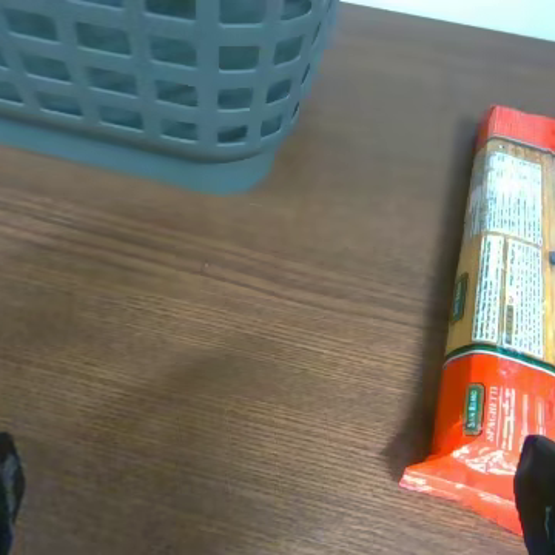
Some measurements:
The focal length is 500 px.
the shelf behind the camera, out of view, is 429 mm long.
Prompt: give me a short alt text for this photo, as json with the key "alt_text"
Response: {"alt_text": "a red packet of spaghetti and a blue-grey plastic basket on a dark brown wooden surface"}

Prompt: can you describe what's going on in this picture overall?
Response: a dark brown wood-grain surface has a blue-grey plastic basket with rectangular holes at the top left and a red packet of spaghetti lying along the right side. black gripper tips poke in at the lower left and lower right edges, and the middle of the surface is clear.

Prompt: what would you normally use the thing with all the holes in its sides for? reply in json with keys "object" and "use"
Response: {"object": "plastic basket", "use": "holding, storing or carrying things"}

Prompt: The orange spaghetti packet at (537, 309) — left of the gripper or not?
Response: no

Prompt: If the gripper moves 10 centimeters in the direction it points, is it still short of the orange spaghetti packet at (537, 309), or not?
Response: yes

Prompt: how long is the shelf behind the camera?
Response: the shelf behind the camera is 429 mm long.

